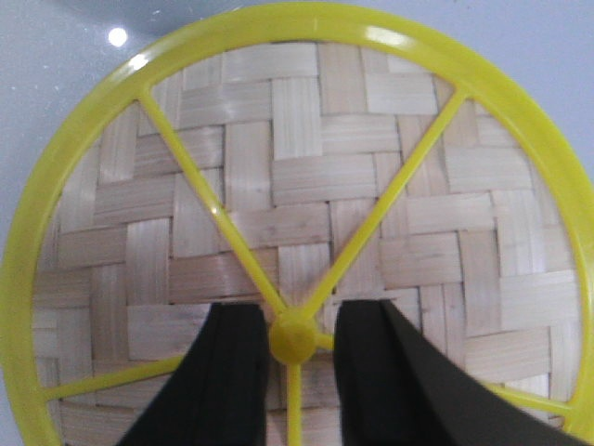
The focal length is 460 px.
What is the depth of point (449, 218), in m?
0.148
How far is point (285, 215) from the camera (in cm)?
14.5
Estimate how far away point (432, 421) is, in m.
0.070
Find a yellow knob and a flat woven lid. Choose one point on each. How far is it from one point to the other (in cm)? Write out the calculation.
Yellow knob: pixel (295, 336), depth ≈ 13.2 cm
Flat woven lid: pixel (306, 177), depth ≈ 14.8 cm
Offset in the image plane ≈ 4.7 cm
Depth offset = 14.8 − 13.2 = 1.6 cm
Distance = √(offset in the image plane² + depth offset²) = √(4.7² + 1.6²) = 5.0 cm
